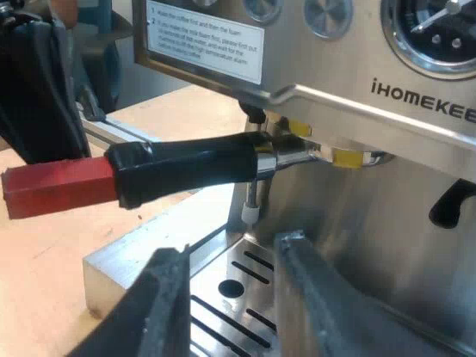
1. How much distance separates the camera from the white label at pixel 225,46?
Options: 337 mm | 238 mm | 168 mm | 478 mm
238 mm
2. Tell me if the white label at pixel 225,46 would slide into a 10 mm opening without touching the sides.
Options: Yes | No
No
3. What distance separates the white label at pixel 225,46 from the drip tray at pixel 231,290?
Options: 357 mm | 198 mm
198 mm
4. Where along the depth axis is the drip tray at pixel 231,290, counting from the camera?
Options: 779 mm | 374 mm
374 mm
